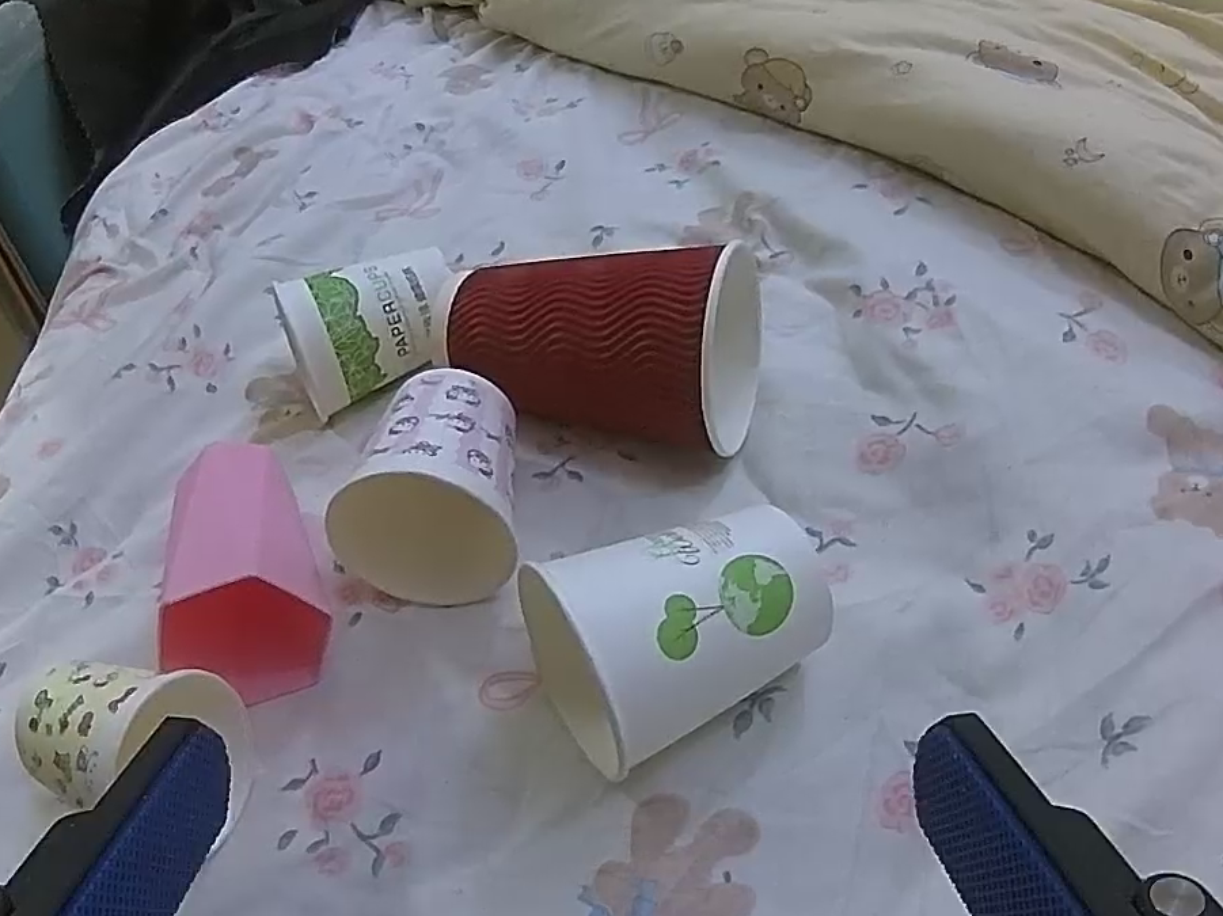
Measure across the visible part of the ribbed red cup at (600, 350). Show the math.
Actual size ≈ 7.0 cm
Edges: (589, 427), (616, 253)
Size in pixels = √((616 - 589)² + (427 - 253)²) = 176 px
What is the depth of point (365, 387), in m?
0.389
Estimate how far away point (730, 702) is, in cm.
24.2
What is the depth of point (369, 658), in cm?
30.8
